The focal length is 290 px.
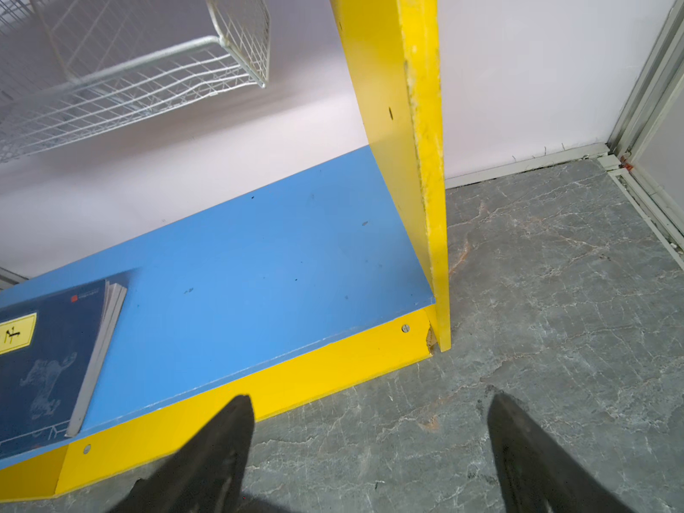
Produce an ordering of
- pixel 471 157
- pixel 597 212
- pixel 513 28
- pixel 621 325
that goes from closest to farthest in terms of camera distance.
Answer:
1. pixel 621 325
2. pixel 513 28
3. pixel 597 212
4. pixel 471 157

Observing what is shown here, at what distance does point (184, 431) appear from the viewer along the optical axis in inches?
14.60

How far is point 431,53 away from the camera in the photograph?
8.7 cm

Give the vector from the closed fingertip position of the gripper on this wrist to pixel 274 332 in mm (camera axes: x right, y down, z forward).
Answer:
(-63, 11, 153)

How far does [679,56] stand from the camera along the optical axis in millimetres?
303

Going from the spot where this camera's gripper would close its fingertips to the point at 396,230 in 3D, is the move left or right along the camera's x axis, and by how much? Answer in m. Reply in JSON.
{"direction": "right", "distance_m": 0.042}

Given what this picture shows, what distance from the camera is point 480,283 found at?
357mm

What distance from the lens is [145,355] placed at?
0.912 ft

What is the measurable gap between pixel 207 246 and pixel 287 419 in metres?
0.207

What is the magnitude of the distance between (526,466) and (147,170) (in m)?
0.569

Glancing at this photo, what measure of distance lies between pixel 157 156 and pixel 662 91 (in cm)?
71.6

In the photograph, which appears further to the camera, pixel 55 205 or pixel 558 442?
pixel 55 205

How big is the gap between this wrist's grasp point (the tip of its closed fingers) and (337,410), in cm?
26.6

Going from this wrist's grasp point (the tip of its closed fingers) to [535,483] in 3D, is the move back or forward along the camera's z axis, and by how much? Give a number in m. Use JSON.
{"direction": "back", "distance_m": 0.033}

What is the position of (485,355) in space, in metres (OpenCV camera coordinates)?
(0.163, 0.105, 0.314)

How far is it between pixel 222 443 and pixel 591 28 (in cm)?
50.9

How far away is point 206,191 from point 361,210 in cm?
34.0

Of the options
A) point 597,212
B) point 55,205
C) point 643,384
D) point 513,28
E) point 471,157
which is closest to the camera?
point 643,384

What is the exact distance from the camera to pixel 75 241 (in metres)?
0.600

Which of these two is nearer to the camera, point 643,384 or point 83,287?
point 643,384

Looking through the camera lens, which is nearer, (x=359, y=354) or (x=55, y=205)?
(x=359, y=354)

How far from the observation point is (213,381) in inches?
9.58

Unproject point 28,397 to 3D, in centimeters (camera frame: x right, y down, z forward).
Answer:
(-26.7, 11.2, 27.8)

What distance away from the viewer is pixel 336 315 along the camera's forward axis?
0.778 ft

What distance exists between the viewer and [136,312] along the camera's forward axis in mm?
311

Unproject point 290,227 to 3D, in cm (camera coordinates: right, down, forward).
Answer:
(-5.1, -2.9, 30.5)

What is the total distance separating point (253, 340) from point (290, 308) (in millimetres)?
38
